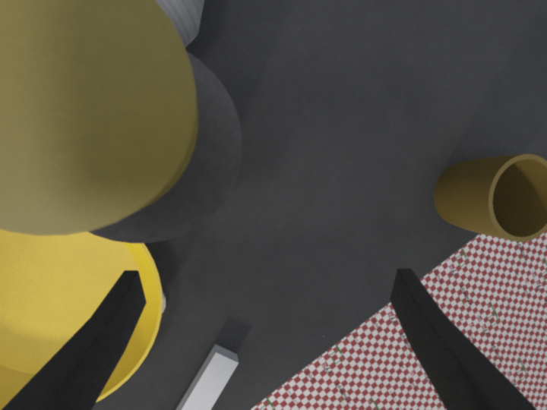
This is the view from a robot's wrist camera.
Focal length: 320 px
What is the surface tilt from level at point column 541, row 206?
90 deg
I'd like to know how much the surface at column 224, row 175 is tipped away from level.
68 deg
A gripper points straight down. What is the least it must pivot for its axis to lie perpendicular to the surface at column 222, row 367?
0 deg
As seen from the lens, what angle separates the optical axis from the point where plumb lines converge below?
13 deg
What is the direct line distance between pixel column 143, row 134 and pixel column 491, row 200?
20.2 cm
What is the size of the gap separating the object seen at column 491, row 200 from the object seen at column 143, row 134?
14.8 cm
